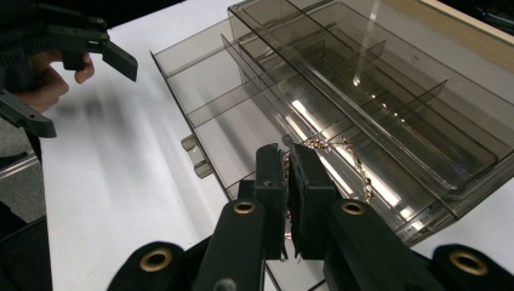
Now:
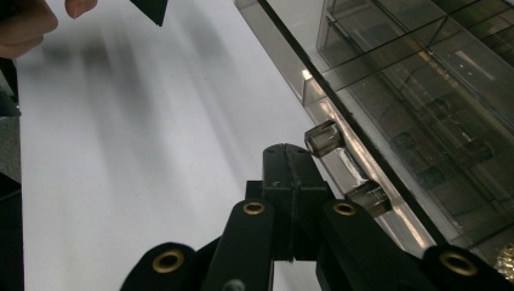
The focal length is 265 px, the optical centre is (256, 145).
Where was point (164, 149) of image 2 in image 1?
[143, 162]
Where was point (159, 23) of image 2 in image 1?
[134, 80]
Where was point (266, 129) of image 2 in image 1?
[210, 140]
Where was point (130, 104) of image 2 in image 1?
[119, 136]
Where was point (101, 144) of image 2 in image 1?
[100, 164]
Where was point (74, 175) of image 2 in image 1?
[82, 186]
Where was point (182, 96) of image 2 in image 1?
[155, 127]
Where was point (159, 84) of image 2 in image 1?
[139, 121]
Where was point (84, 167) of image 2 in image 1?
[89, 180]
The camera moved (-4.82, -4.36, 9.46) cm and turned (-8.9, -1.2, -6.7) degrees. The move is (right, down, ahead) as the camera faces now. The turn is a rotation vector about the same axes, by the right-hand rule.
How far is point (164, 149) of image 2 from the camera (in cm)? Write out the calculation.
Match in image 1: (143, 162)
Lens distortion: small
Corrected for the turn = (143, 162) rotated by (8.9, 1.2, 6.7) degrees = (150, 108)
Disparity in y = 108 - 149 = -41 px
Pixels from centre = 108 - 145 = -37 px
Depth = (focal length × move down - pixels from centre × move ahead) / disparity = (265 × (-4.36) - (-37) × 9.46) / (-41) = (-1155.4 - (-350.02)) / (-41) = -805.38 / (-41) = 19.6 cm
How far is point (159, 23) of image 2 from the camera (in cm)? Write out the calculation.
Match in image 1: (134, 80)
Lens distortion: small
Corrected for the turn = (134, 80) rotated by (8.9, 1.2, 6.7) degrees = (145, 21)
Disparity in x = 145 - 159 = -14 px
Pixels from centre = 145 - 256 = -111 px
Depth = (focal length × move right - pixels from centre × move ahead) / disparity = (265 × (-4.82) - (-111) × 9.46) / (-14) = (-1277.3 - (-1050.06)) / (-14) = -227.24 / (-14) = 16.2 cm
